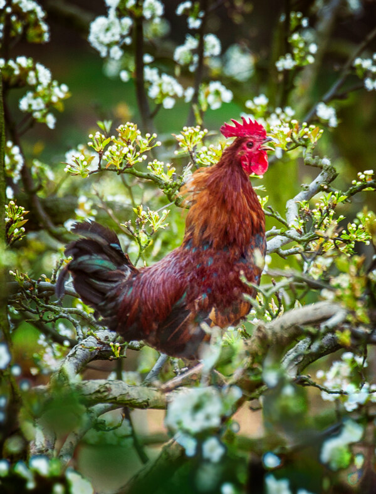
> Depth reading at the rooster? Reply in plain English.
1137 mm or so.
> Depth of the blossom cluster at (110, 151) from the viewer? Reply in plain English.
Depth: 1117 mm.
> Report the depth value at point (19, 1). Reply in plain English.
Point (19, 1) sits about 1432 mm away.
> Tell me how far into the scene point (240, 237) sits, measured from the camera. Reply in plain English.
About 1137 mm.
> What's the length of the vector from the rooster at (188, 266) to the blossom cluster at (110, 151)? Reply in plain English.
Best guess: 224 mm.
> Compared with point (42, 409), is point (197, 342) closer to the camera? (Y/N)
N.
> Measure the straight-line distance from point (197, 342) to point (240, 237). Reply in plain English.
Looks like 186 mm.
